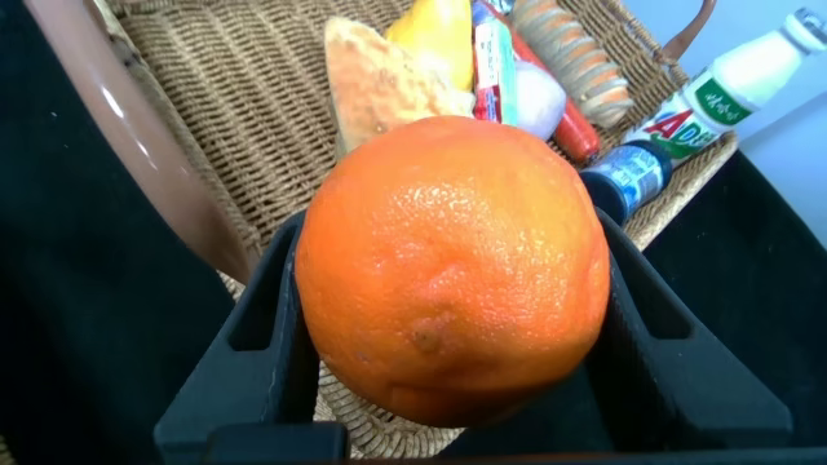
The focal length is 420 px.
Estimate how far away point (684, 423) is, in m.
0.065
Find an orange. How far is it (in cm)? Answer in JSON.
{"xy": [452, 265], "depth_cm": 7.0}
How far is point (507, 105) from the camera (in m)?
0.265
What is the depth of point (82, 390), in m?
0.166
